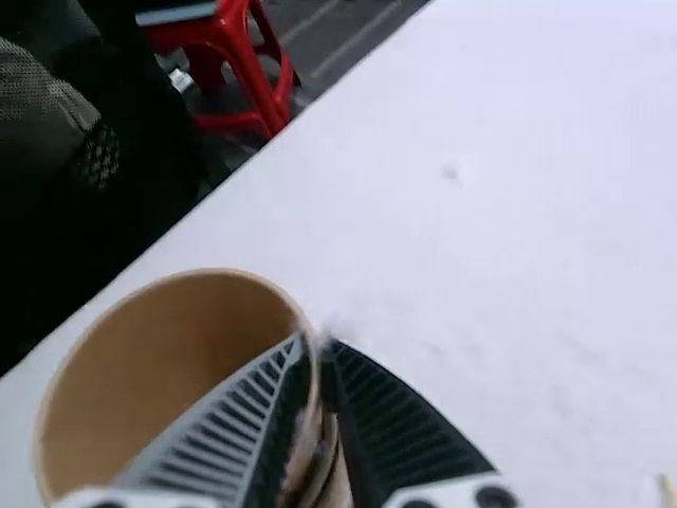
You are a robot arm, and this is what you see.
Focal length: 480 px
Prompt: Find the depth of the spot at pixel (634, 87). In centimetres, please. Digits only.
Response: 32.7

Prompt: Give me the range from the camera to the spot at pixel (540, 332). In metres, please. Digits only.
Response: 0.273

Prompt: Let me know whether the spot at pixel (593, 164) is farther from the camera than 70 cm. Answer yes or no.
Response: no

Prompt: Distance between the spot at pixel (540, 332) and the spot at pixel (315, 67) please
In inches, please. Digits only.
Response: 47.5

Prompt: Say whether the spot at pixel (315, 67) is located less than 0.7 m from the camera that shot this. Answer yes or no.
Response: no

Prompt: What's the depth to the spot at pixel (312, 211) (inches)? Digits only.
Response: 13.0

